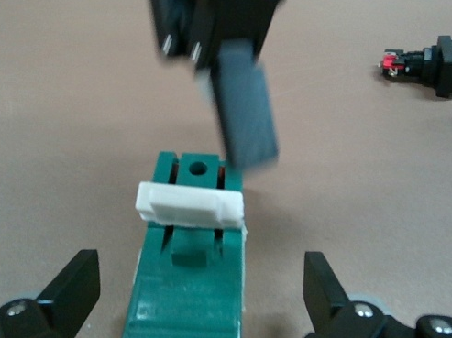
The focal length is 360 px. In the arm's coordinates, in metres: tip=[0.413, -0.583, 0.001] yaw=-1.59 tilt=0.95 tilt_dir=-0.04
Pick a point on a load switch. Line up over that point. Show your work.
Load switch: at (189, 290)
Spot straight below the gripper: (201, 271)
Offset right in the picture ≈ -0.004 m
Offset up in the picture ≈ -0.018 m
Picture right, in the arm's axes = (cos(yaw), sin(yaw)) = (cos(-1.59), sin(-1.59)) = (-0.019, -1.000)
Picture up, in the arm's axes = (-sin(yaw), cos(yaw)) = (1.000, -0.019)
Move = offset right × picture right + offset up × picture up = -0.004 × (-0.019, -1.000) + (-0.018) × (1.000, -0.019) = (-0.018, 0.004) m
Goal = tip + move = (0.413, -0.583) + (-0.018, 0.004) = (0.395, -0.579) m
Length of the move = √((-0.018)² + 0.004²) = 0.018 m
Lined up before the move (within 0.02 m)? 0.018 < 0.02, so yes
